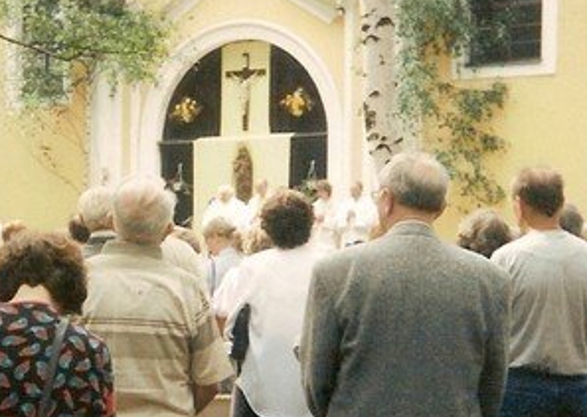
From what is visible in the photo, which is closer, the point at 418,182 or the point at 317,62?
the point at 418,182

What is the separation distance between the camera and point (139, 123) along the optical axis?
5.33 m

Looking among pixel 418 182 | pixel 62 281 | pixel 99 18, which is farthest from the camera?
pixel 99 18

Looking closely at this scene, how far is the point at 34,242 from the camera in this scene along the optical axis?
3398 millimetres

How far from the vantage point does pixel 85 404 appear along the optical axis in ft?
10.5

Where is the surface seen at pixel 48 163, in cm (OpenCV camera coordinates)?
(-105, -20, 551)

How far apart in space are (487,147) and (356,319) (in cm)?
179

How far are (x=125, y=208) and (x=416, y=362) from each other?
1231 mm

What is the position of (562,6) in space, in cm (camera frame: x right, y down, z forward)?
(119, -89, 582)

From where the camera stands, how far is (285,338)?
5339 mm

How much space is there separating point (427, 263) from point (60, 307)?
1.13 m

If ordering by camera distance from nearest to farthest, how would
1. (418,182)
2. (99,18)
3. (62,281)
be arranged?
(62,281), (418,182), (99,18)

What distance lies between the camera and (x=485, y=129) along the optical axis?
5.46 metres

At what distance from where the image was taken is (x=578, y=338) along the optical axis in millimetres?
4934

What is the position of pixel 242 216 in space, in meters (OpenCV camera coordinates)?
(-0.23, 0.04, 5.88)

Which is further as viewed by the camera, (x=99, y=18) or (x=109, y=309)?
(x=99, y=18)

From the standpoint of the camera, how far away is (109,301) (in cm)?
440

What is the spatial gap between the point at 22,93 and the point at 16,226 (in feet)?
2.17

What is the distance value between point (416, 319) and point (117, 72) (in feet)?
7.18

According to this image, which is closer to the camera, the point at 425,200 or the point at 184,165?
the point at 425,200

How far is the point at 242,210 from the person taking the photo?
5.86 meters

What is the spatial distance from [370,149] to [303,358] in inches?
80.4

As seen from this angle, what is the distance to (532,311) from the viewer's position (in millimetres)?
4895
